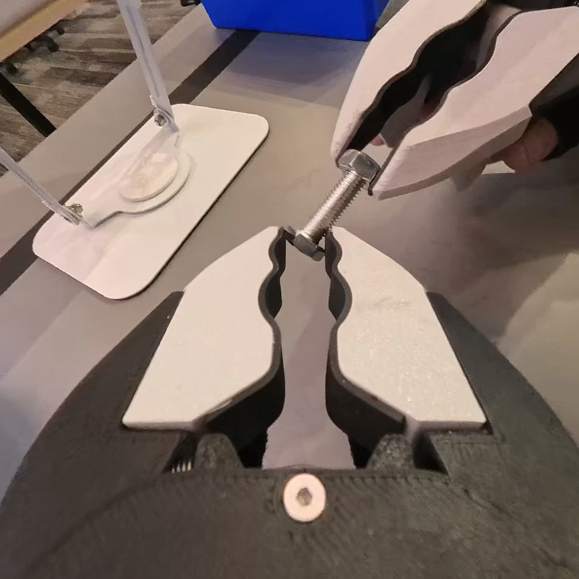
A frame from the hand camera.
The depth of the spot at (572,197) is 21 cm.
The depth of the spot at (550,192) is 22 cm.
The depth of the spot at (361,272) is 10 cm.
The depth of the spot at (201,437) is 7 cm.
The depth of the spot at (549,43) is 10 cm.
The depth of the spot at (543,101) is 10 cm.
